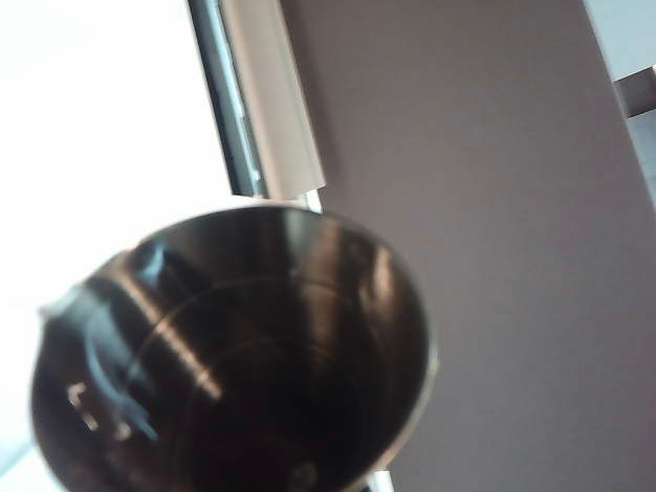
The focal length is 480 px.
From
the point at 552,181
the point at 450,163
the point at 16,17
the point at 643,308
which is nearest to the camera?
the point at 16,17

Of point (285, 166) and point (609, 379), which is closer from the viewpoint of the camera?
point (609, 379)

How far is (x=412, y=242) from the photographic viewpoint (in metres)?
0.510

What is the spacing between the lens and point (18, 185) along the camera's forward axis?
0.999ft

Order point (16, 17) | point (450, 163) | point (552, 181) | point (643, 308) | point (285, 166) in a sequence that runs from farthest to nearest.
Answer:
point (285, 166) > point (450, 163) > point (552, 181) > point (643, 308) > point (16, 17)

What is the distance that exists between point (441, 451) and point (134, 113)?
0.441 metres

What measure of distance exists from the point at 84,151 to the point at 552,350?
429 mm

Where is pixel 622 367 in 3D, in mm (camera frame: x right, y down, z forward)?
(255, 106, 411)

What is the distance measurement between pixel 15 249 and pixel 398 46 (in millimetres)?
410

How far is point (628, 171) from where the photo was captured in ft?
1.331

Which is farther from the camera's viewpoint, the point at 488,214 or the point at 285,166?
the point at 285,166

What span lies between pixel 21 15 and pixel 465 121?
0.384m

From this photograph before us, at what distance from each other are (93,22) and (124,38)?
0.091ft

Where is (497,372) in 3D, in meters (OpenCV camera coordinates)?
(0.166, 0.124, 0.467)

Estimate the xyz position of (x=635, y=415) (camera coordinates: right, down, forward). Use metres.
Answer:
(0.264, 0.145, 0.407)

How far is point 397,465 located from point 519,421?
14.6 centimetres

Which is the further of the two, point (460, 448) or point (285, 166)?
point (285, 166)

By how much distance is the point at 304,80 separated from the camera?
0.578 m

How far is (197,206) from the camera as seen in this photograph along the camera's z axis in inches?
17.01

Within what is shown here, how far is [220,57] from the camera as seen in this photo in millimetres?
526

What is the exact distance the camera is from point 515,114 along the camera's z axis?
45.4 centimetres

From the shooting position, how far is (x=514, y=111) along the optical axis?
454 millimetres

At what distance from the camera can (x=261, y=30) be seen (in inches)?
22.17
